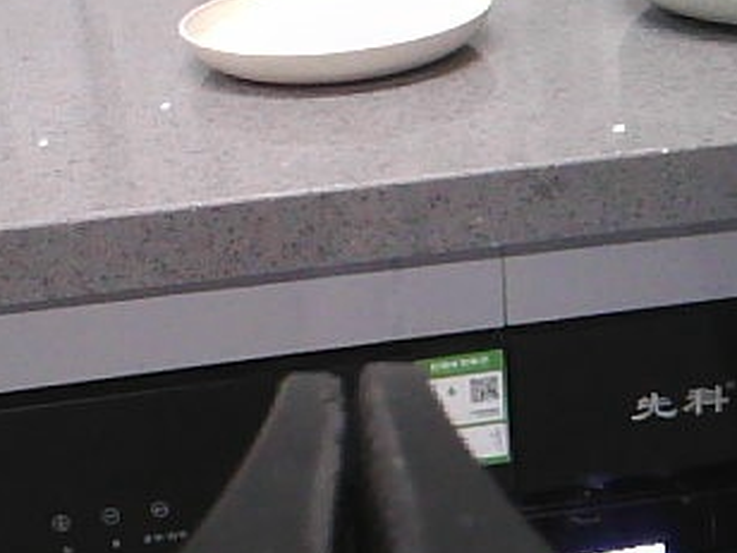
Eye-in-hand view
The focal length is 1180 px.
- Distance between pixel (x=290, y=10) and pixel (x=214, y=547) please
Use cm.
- around 73.9 cm
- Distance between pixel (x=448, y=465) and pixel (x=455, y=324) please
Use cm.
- around 49.4 cm
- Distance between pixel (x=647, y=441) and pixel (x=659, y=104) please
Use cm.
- around 17.5 cm
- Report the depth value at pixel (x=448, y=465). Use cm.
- around 9.8 cm
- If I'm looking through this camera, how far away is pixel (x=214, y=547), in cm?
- around 8.6 cm
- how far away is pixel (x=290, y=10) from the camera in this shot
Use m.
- around 0.796 m
